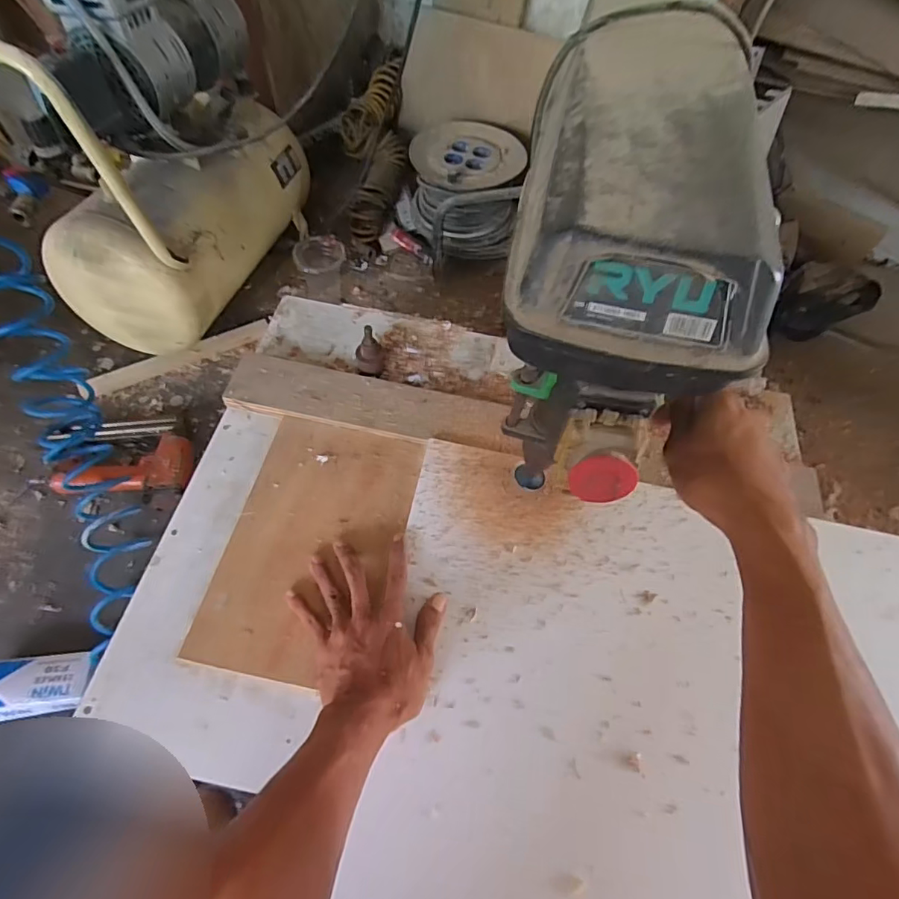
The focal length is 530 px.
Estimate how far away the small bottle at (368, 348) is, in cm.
65.2
